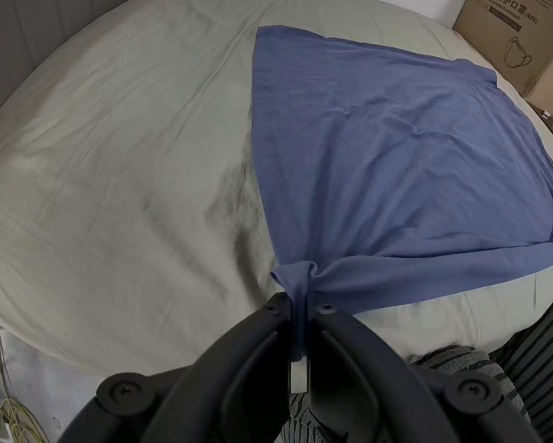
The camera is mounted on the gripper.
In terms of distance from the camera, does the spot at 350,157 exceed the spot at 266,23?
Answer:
Nope
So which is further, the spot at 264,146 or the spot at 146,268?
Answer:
spot at 264,146
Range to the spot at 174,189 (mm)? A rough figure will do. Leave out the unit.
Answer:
204
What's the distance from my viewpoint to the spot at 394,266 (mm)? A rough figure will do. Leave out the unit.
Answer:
167
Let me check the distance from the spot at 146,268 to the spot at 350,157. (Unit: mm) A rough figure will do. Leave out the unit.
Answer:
207
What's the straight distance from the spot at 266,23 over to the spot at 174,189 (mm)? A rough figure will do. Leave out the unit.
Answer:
414
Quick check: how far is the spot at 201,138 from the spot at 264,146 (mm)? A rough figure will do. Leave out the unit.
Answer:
68
